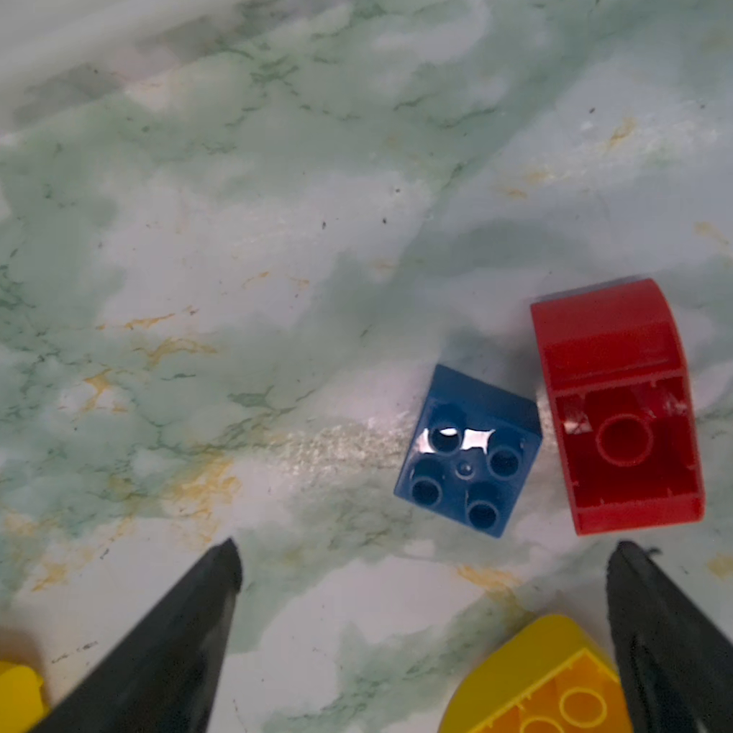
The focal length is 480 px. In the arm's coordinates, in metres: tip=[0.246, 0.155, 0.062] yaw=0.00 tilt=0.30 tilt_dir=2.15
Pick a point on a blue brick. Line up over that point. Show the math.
Blue brick: at (465, 449)
Where the gripper would land: (433, 467)
Offset right in the picture ≈ 0.008 m
Offset up in the picture ≈ 0.003 m
Picture right, in the arm's axes = (cos(yaw), sin(yaw)) = (cos(0.00), sin(0.00)) = (1.000, 0.000)
Picture up, in the arm's axes = (-sin(yaw), cos(yaw)) = (0.000, 1.000)
Move = offset right × picture right + offset up × picture up = 0.008 × (1.000, 0.000) + 0.003 × (0.000, 1.000) = (0.008, 0.003) m
Target = tip + move = (0.246, 0.155) + (0.008, 0.003) = (0.254, 0.158) m
Length of the move = √(0.008² + 0.003²) = 0.009 m
Lined up to begin with (within 0.02 m)? 0.009 < 0.02, so yes
